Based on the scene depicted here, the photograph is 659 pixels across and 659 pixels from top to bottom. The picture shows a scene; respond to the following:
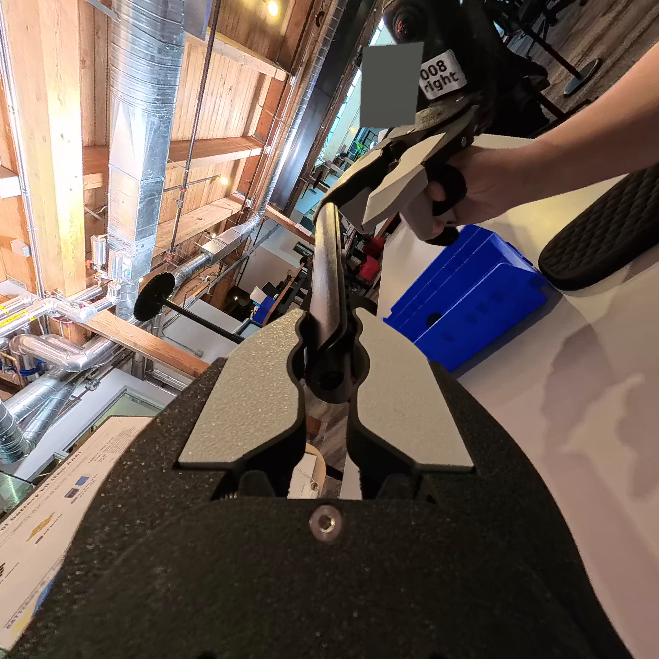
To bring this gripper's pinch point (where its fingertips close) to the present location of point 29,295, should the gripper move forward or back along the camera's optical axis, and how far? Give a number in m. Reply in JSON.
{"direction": "forward", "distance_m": 2.316}

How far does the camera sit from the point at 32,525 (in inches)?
15.24

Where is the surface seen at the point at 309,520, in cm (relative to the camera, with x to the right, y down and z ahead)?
(-0.4, 3.4, 5.0)

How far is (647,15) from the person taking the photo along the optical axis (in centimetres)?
178.5

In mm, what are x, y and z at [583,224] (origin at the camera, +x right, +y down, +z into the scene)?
(362, -150, 394)

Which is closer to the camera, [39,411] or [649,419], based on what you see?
[649,419]

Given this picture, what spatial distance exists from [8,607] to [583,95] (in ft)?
10.99

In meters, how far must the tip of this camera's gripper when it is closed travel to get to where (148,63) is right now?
2.67

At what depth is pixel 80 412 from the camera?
331.5 centimetres

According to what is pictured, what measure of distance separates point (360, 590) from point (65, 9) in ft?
8.99

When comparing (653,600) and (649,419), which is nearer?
(653,600)

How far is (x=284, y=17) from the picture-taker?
4.33 meters

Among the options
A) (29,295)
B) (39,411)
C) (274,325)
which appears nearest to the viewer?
(274,325)

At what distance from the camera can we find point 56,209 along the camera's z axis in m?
2.09

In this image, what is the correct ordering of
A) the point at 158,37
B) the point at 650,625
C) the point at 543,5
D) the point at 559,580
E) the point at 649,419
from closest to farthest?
the point at 559,580
the point at 650,625
the point at 649,419
the point at 158,37
the point at 543,5

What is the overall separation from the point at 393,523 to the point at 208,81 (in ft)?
16.92

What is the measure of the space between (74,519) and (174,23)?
2.73 m

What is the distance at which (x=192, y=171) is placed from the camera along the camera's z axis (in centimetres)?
436.1

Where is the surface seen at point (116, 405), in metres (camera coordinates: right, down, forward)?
(-2.838, 1.013, 3.685)

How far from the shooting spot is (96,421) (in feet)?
11.44

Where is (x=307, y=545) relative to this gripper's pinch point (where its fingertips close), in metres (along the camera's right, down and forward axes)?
(-0.003, 0.044, -0.098)

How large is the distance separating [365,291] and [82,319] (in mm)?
3709

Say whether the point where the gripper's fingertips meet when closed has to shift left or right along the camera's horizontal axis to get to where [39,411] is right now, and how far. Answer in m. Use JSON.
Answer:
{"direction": "left", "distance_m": 2.863}

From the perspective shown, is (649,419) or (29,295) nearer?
(649,419)

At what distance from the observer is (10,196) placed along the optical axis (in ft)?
6.52

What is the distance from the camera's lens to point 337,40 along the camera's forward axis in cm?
465.6

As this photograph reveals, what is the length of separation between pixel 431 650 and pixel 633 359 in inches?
14.56
